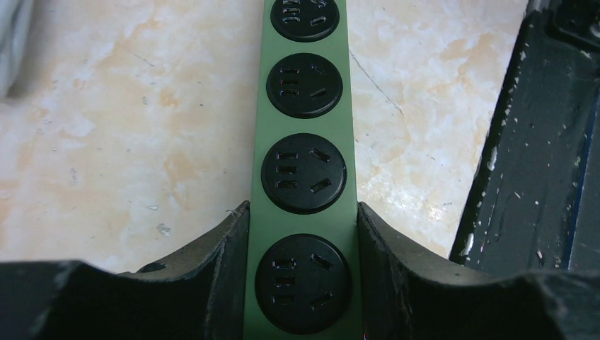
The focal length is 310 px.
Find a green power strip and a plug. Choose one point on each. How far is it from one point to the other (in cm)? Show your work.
Green power strip: pixel (319, 219), depth ≈ 12.5 cm
Plug: pixel (305, 86), depth ≈ 14.4 cm
Offset in the image plane ≈ 6.0 cm
Depth offset = 14.4 - 12.5 = 1.9 cm
Straight-line distance = √(offset in the image plane² + depth offset²) = √(6.0² + 1.9²) = 6.3 cm
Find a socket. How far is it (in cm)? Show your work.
Pixel: (303, 285)
Edges: (255, 284), (351, 284)
Size in the image = 351 - 255 = 96 px
Actual size ≈ 3.6 cm
Distance from the camera = focal length × actual size / size in the image = 310 × 3.6 / 96 = 11.6 cm
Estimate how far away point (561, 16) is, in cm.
24.3
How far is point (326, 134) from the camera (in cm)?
13.9
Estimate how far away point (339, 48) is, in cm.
15.6
